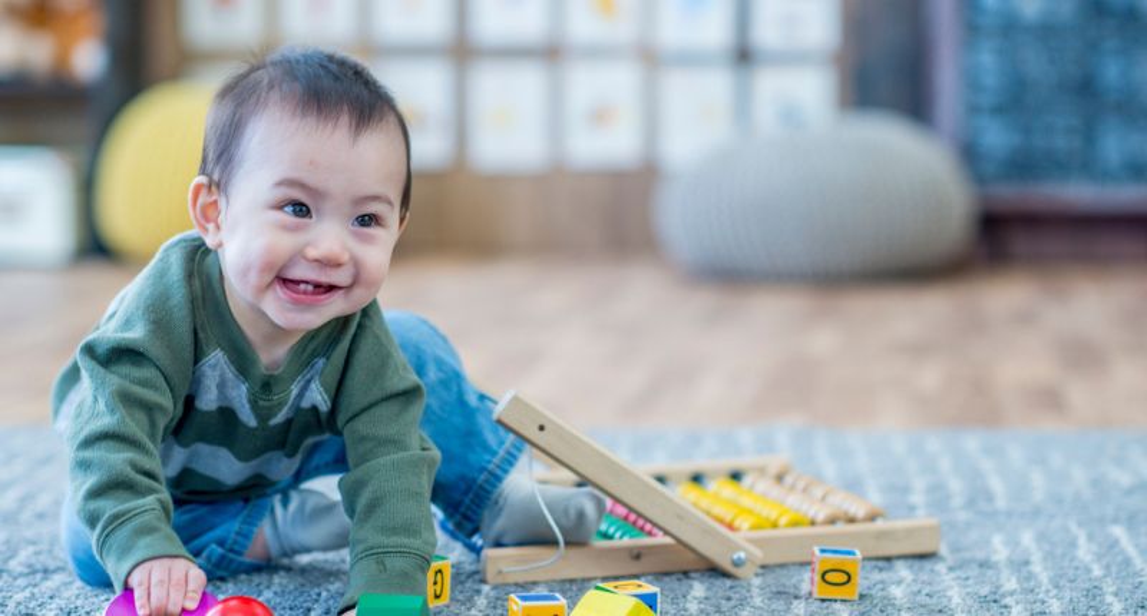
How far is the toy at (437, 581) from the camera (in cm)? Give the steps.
Edge pixels: (439, 555), (437, 607)
True size ≈ 3.4 cm
Size in the image = √((439 - 437)² + (607 - 555)²) = 52 px
Focal length ≈ 1500 px
Depth = focal length · true size / size in the image = 1500 · 3.4 / 52 = 98.1 cm
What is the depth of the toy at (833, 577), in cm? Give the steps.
Edge pixels: (836, 546), (836, 600)
True size ≈ 3.6 cm
Size in the image = 600 - 546 = 54 px
Depth = focal length · true size / size in the image = 1500 · 3.6 / 54 = 100.0 cm
